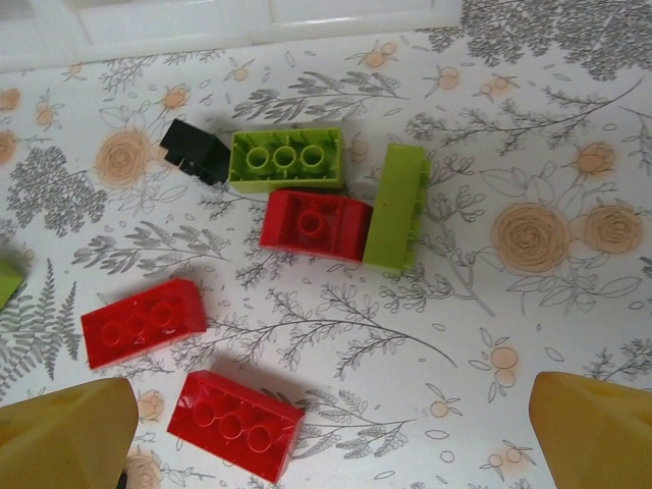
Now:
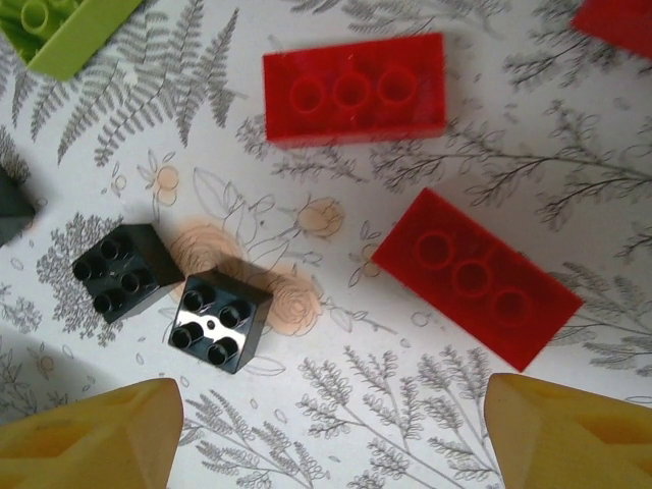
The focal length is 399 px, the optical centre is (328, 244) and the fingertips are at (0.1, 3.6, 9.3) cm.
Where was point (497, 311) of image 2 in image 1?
[252, 443]
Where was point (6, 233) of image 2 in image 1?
out of view
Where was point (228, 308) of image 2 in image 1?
out of view
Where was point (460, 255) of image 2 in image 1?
[222, 410]
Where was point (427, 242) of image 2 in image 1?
[199, 409]
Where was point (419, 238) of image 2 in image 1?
[193, 408]
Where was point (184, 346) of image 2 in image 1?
out of view
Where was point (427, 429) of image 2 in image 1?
out of view
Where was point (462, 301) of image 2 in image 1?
[229, 443]
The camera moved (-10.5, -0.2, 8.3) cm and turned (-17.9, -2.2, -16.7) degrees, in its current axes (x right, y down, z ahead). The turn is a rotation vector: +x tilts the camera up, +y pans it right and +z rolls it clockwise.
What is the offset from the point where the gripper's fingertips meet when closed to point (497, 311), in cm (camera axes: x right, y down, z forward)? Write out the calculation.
In image 1: (252, 443)
Lens distortion: small
Corrected for the turn = (252, 443) rotated by (17.9, 2.2, 16.7) degrees = (242, 281)
Disparity in x = 242 − 497 = -255 px
Pixels from centre = 242 − 328 = -86 px
Depth = (focal length × move right − pixels from centre × move ahead) ÷ disparity = (399 × (-10.5) − (-86) × 8.3) ÷ (-255) = (-4189.5 − (-713.8)) ÷ (-255) = -3475.7 ÷ (-255) = 13.6 cm
Right of the camera = (x − centre x) × depth ÷ focal length = (497 − 328) × 13.6 ÷ 399 = 5.8 cm
Down from the camera = (y − centre y) × depth ÷ focal length = (311 − 244) × 13.6 ÷ 399 = 2.3 cm
From the fingertips = (right, down, depth) − fingertips = (5.8, 2.3, 13.6) − (0.1, 3.6, 9.3) = (5.7, -1.3, 4.3) cm
Is that point where the fingertips would close? no
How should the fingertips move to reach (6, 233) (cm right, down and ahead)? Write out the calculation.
In image 1: out of view, so can't triangulate
Depth ≈ 18.9 cm
Right of the camera ≈ -15.5 cm
Down from the camera ≈ -0.5 cm
From the fingertips = (right, down, depth) − fingertips = (-15.5, -0.5, 18.9) − (0.1, 3.6, 9.3) = (-15.6, -4.1, 9.6) cm
Is that point where the fingertips would close? no
